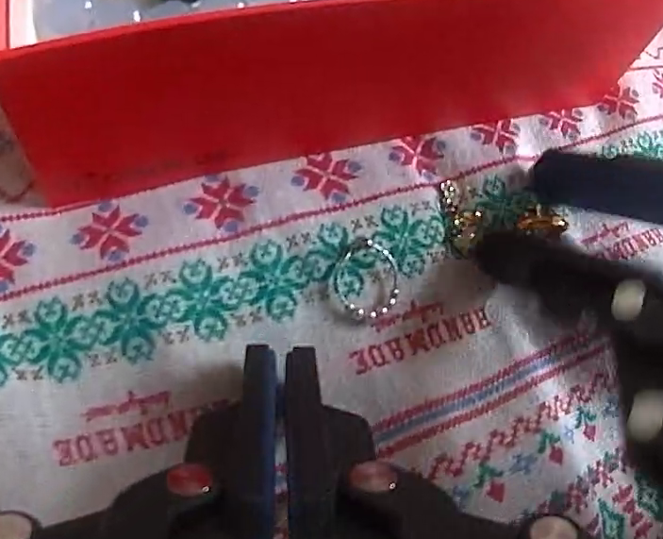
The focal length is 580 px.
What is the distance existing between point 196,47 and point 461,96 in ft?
0.254

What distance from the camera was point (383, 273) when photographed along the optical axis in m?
0.142

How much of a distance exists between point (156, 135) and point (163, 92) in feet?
0.050

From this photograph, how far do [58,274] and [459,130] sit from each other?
0.116 meters

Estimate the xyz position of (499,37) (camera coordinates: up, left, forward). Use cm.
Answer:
(5.4, -4.1, 12.6)

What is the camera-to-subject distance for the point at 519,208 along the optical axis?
157 mm

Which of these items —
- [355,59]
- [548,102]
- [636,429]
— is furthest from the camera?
[548,102]

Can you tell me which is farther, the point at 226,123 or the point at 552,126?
the point at 552,126

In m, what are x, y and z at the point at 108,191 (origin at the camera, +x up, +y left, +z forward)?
(0.019, 0.054, 0.133)

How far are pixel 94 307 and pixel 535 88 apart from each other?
0.132 m

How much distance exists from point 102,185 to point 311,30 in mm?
62

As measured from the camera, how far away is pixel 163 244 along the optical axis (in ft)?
0.434

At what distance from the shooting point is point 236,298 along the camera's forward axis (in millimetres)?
131

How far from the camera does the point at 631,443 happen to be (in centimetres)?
9.4

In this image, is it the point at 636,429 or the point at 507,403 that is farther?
the point at 507,403

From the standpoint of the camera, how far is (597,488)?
131mm

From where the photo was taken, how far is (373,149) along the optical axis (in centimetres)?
15.6

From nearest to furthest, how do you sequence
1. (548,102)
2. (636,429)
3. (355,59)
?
(636,429)
(355,59)
(548,102)

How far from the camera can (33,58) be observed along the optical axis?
84 millimetres

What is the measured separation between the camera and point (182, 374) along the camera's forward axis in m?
0.123

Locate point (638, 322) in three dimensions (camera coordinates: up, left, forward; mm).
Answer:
(-12, -64, 109)

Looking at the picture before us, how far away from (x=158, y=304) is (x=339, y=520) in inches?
2.76
